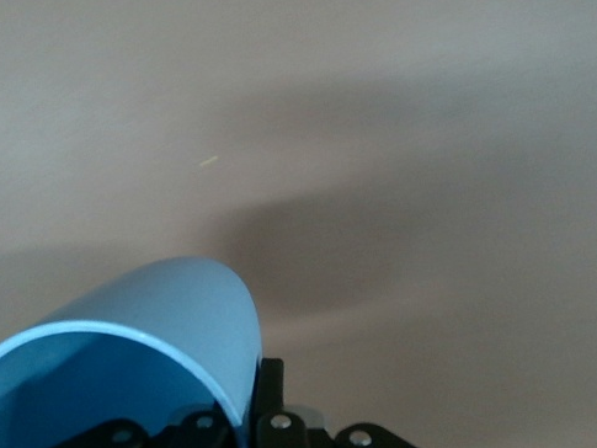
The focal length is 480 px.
what's the real distance the surface at (330, 74) to the surface at (457, 405)
Use cm. Format: JSON

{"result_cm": 25}

Estimate the extra distance from the camera to the surface at (457, 405) compared with the cup @ (153, 337). Use cm. Format: JSON

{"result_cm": 23}

does the camera sit more than 10 cm from the surface at (78, 164)
Format: JSON

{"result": true}

Can you tell how far the surface at (524, 310) is from the camera in cm? Format: JSON

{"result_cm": 34}

What's the range from the camera to the surface at (302, 246) in cm? Format: JSON

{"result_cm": 30}

Guess how far the surface at (241, 62) is from the lens. Use cm. Format: JSON

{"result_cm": 27}

Give me the range from the camera to the surface at (330, 74). Use cm. Format: JSON

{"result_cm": 28}

depth from camera for the surface at (284, 303)
Use cm. Format: JSON

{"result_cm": 31}

